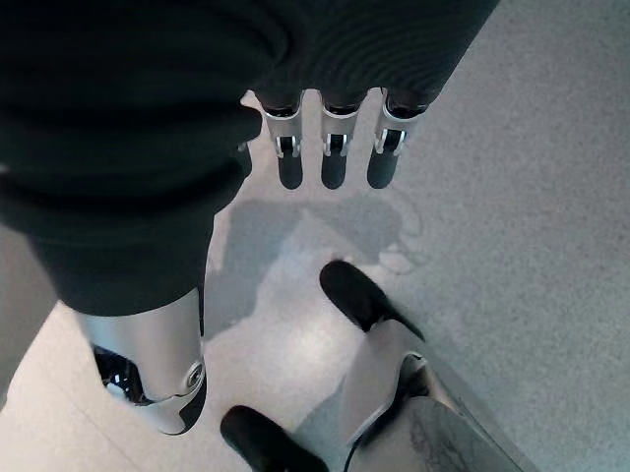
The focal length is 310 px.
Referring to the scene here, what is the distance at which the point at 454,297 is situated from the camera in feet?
1.60

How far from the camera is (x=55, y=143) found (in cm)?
6.8

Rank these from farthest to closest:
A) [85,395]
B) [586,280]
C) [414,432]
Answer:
[85,395] → [586,280] → [414,432]

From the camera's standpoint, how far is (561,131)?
0.46m

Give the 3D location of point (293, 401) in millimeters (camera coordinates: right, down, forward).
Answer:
(-11, 261, 533)

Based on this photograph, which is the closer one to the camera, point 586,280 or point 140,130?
point 140,130

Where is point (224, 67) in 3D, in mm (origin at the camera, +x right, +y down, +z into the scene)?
(-14, -35, 60)

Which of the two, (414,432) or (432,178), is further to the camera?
(432,178)

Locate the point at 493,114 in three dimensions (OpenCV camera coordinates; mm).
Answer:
(300, -210, 483)

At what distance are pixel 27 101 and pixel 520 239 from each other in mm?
564

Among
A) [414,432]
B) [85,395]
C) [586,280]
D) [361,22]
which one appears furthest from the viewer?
[85,395]

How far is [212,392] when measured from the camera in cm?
56.2

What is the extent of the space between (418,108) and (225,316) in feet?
1.66

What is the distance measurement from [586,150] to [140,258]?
0.61 m

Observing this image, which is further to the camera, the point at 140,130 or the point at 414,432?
the point at 414,432

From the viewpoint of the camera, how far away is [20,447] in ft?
2.08

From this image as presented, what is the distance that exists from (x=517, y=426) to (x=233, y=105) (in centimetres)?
60.0

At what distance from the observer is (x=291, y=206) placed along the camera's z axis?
0.54 meters

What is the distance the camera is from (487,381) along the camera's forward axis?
1.557 feet

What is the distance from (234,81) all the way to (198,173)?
0.02m

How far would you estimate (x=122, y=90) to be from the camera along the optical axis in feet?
0.20

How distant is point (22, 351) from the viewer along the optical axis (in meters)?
0.64

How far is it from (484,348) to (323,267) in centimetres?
27.6
